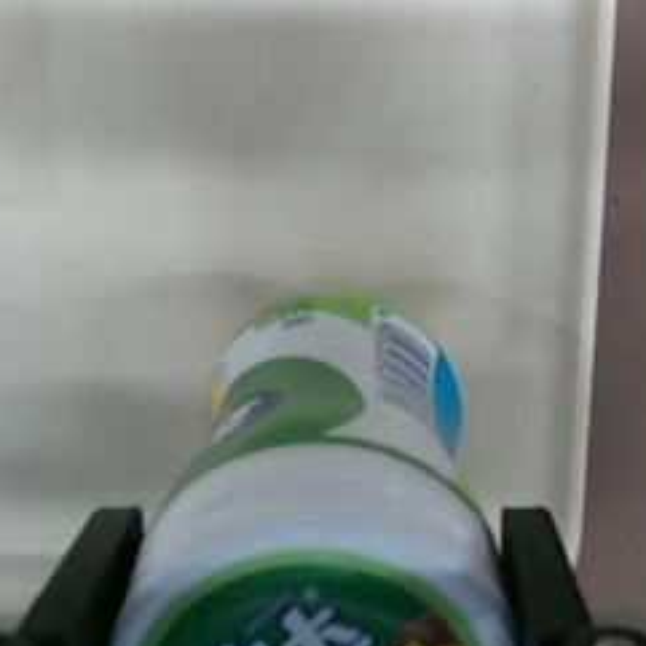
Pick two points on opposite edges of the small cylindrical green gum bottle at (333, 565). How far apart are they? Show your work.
Actual size ≈ 4.7 cm
Edges: (135, 565), (497, 565)
Apparent size = 497 − 135 = 362 px
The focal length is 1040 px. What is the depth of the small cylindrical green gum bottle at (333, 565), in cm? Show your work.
Distance = focal length × actual size / apparent size = 1040 × 4.7 / 362 = 13.5 cm
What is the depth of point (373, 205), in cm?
21.8
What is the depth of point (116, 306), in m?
0.225
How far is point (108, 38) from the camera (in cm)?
20.9
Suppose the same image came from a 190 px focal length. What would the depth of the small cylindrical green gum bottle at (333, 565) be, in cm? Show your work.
Distance = focal length × actual size / apparent size = 190 × 4.7 / 362 = 2.5 cm
